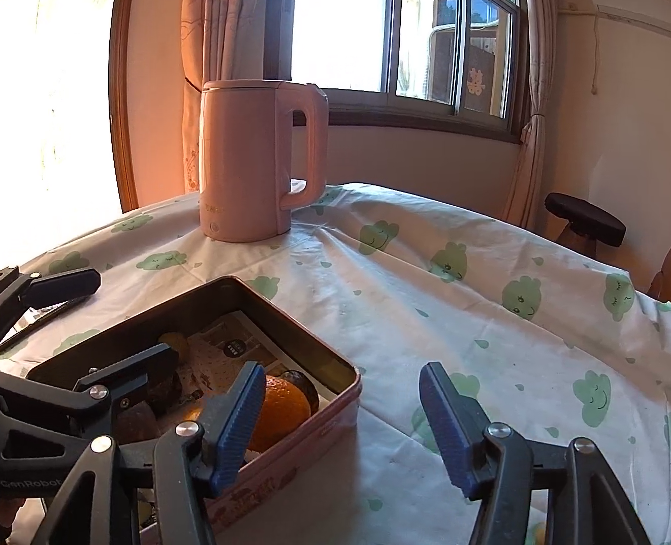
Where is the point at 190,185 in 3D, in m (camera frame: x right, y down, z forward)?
(-0.478, -0.290, 0.924)

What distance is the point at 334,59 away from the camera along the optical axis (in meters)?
1.112

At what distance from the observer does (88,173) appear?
782 millimetres

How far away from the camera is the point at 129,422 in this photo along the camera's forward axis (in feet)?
0.430

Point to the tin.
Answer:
[337,396]

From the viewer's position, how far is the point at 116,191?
0.876 metres

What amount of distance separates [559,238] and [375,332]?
202.5 cm

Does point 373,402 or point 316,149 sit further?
point 316,149

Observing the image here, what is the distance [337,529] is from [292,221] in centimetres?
40.6

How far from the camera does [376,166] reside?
1.368 meters

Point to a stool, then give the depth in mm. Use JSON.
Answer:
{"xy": [583, 226], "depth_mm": 1405}

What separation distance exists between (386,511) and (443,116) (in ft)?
5.706

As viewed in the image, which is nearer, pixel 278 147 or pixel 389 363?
pixel 389 363

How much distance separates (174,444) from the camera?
2.59 inches

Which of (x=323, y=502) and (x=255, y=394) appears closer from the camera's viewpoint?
(x=255, y=394)

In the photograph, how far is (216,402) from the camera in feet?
0.296

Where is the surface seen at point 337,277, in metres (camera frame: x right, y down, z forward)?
(0.002, 0.005, 0.335)

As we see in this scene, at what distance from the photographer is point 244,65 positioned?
836 mm

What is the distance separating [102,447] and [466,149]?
1.902 metres
